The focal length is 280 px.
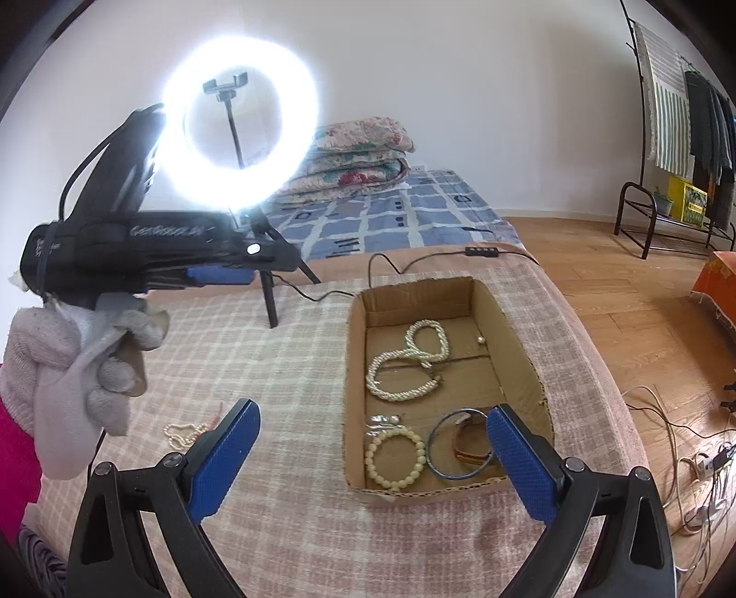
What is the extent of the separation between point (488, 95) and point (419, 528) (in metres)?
1.76

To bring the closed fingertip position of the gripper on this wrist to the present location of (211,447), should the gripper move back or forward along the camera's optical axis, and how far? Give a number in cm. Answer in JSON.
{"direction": "back", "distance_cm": 5.6}

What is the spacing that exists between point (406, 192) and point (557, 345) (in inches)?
35.56

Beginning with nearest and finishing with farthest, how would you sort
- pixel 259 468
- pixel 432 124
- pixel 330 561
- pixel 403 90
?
pixel 330 561 < pixel 259 468 < pixel 403 90 < pixel 432 124

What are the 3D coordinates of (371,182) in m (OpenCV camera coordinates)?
(0.004, -0.558, 1.058)

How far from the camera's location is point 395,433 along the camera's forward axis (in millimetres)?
261

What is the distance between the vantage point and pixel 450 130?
1.25 metres

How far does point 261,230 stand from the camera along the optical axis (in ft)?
1.41

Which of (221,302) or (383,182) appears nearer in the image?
(221,302)

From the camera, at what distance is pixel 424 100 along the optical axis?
1.16 metres

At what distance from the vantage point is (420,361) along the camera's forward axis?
334mm

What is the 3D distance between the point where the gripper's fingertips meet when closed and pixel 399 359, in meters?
0.22

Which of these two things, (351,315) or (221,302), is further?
(221,302)

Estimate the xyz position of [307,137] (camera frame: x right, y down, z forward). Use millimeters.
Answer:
(-84, -243, 315)

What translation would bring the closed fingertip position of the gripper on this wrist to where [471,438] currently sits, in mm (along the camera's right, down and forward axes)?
(92, 73, 105)

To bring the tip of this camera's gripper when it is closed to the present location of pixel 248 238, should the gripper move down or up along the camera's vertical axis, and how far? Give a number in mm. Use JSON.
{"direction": "up", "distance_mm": 83}

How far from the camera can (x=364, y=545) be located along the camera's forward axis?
0.19 metres

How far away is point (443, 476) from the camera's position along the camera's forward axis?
0.21m

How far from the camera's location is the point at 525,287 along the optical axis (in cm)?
41.9

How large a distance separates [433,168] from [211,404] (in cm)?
155.7

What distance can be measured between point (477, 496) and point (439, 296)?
255 mm

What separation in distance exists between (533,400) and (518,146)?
5.375 ft

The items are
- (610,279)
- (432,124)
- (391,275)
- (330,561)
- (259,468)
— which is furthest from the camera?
(432,124)

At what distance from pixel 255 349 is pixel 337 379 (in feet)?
0.51

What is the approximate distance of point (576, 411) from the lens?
237 millimetres

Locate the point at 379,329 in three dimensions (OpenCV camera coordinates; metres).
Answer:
(0.012, 0.014, 0.393)

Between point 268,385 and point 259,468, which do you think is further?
point 268,385
